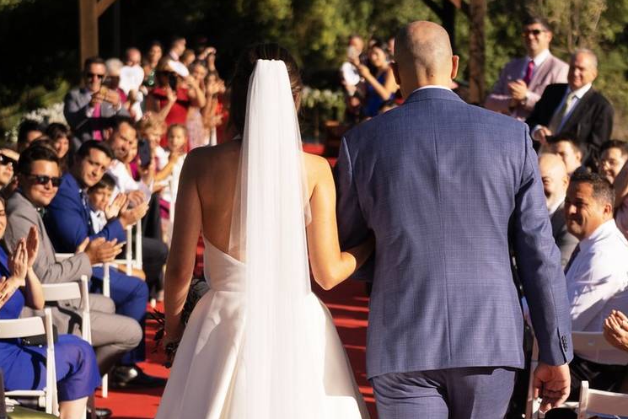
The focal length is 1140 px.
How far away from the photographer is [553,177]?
643cm

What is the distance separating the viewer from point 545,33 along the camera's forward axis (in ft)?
30.7

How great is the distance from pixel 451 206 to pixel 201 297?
938mm

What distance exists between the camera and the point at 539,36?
9.32 metres

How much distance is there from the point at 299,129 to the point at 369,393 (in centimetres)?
380

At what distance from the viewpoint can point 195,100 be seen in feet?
46.5

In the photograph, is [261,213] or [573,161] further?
[573,161]

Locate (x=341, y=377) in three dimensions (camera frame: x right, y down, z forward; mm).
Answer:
(92, 554, 3767)

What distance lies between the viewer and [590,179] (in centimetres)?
564

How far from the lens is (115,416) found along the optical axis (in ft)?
22.2

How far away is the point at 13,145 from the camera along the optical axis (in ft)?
36.3

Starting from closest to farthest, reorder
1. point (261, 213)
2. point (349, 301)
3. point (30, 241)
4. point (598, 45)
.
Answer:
point (261, 213), point (30, 241), point (349, 301), point (598, 45)

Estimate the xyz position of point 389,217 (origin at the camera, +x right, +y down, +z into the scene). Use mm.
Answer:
(235, 24, 3544)

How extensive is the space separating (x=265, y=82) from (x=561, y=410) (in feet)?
8.46

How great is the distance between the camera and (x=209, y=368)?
3682 mm

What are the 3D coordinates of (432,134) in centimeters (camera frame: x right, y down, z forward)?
(37, -23, 353)

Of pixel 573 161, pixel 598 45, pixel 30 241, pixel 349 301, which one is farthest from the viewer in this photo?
pixel 598 45

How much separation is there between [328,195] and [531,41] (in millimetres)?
6090

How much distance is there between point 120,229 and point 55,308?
142cm

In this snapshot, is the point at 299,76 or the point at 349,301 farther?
the point at 349,301

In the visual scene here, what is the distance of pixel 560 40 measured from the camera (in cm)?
2650

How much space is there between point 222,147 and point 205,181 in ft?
0.40

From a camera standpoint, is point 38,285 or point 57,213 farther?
point 57,213
